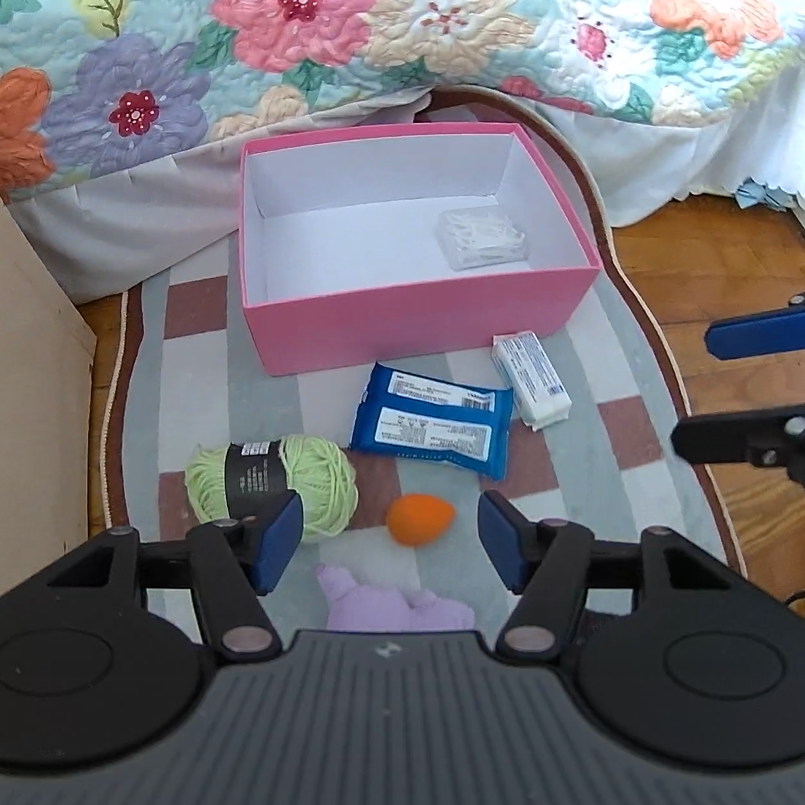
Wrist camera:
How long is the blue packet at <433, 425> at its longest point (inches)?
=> approx. 4.9 inches
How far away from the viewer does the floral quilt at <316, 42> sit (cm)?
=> approx. 37.3 centimeters
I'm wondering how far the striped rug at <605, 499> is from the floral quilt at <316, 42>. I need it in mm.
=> approx. 502 millimeters
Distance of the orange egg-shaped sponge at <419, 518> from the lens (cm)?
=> approx. 33.4 centimeters
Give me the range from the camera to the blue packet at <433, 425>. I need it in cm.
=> approx. 37.8 centimeters
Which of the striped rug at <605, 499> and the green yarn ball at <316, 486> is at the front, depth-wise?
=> the green yarn ball
